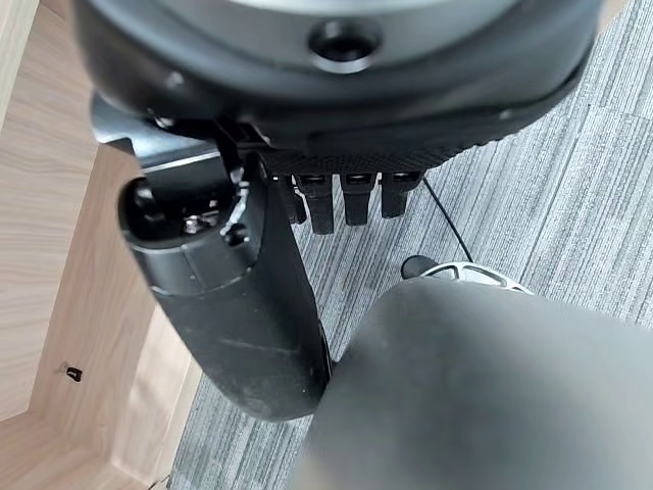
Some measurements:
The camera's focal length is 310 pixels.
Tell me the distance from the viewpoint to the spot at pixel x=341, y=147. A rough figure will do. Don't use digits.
six centimetres
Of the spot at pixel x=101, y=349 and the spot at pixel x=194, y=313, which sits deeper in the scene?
the spot at pixel x=101, y=349
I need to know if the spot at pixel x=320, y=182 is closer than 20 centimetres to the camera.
yes
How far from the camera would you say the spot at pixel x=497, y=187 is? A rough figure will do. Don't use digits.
fifty-four centimetres
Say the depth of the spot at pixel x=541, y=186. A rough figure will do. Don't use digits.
fifty-three centimetres
